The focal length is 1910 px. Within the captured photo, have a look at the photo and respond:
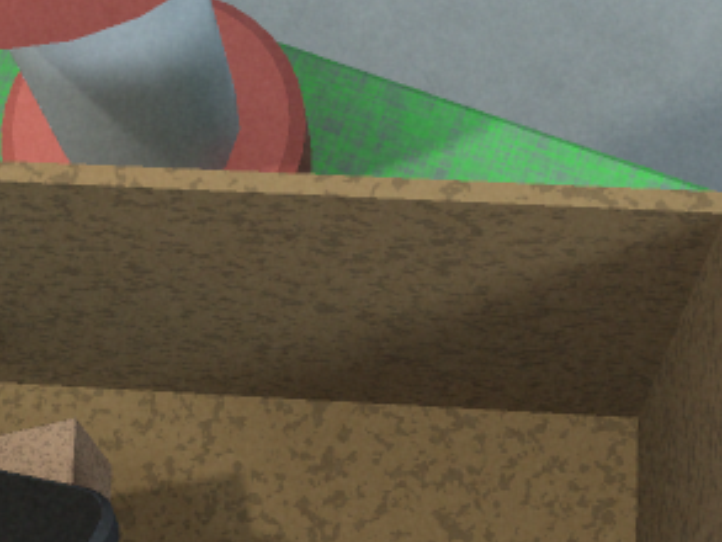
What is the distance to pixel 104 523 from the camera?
0.370m

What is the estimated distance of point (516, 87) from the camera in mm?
1516

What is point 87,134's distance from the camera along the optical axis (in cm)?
44.7

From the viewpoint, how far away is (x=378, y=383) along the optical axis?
0.488 m
